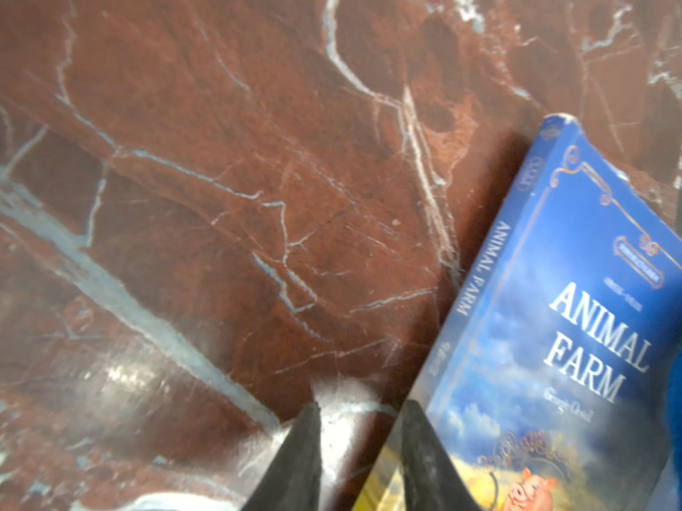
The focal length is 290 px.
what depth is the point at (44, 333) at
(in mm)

81 mm

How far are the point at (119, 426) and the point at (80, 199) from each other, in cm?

6.1 cm

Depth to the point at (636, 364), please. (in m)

0.125 m

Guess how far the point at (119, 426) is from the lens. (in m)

0.088 m

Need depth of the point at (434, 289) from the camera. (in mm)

110 mm

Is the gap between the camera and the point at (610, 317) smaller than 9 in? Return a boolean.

true

